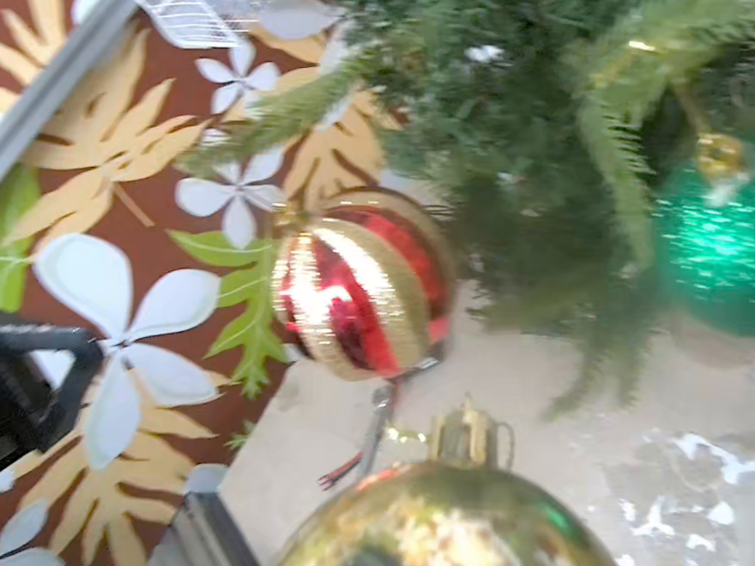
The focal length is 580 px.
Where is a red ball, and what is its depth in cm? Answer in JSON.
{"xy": [365, 266], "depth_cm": 20.8}
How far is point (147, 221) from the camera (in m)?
0.707
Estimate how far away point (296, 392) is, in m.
0.766
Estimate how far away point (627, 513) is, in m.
0.419
